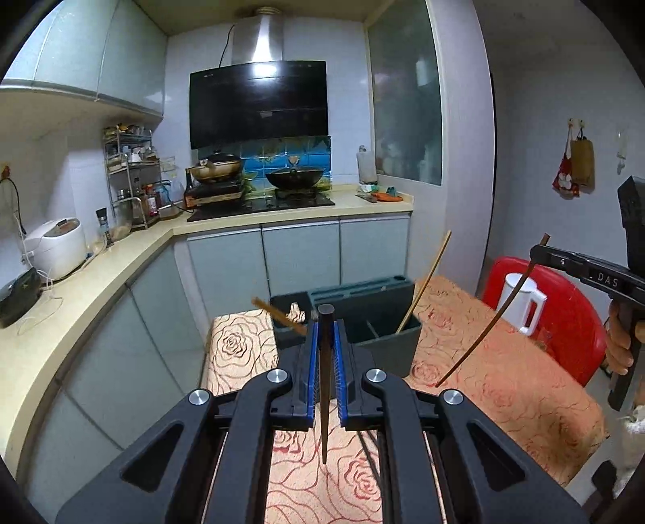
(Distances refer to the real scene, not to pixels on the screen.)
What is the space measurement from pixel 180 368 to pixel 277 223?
2.595 ft

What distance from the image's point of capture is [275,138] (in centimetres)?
141.5

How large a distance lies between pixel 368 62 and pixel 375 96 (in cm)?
30.6

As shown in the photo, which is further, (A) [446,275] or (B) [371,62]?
(B) [371,62]

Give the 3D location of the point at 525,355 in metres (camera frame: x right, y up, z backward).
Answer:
(0.425, -0.184, -0.366)

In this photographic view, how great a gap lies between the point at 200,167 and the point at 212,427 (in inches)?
50.69

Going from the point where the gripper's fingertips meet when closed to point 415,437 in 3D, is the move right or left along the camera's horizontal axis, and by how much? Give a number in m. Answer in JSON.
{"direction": "right", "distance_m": 0.025}

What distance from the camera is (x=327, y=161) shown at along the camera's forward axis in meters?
1.54

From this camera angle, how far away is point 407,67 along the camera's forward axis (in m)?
0.91

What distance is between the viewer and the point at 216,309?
3.985 feet

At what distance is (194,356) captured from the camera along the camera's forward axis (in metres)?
1.09

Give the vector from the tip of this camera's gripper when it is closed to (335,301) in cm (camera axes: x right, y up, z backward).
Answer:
(1.8, -0.9, -19.3)

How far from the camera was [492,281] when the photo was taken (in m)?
0.88

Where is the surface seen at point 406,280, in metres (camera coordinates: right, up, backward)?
(0.126, -0.020, -0.359)

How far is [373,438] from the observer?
11.07 inches

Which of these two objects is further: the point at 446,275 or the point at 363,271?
the point at 363,271

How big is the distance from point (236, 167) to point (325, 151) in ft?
2.07

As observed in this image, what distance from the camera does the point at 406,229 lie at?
1.24 metres

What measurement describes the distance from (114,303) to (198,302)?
2.152ft

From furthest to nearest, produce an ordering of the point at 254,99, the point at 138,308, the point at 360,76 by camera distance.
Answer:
1. the point at 360,76
2. the point at 254,99
3. the point at 138,308

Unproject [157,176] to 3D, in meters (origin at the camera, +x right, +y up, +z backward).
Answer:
(-1.077, 0.595, -1.281)

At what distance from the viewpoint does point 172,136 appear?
4.080 ft

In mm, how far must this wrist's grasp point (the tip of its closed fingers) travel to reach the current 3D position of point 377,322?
250

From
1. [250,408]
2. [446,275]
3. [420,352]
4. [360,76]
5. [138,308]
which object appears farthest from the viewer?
[360,76]

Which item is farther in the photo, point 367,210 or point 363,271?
point 363,271

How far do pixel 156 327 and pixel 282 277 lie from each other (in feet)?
2.11

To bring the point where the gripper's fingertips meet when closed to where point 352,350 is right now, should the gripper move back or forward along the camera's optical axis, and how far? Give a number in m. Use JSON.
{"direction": "back", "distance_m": 0.032}
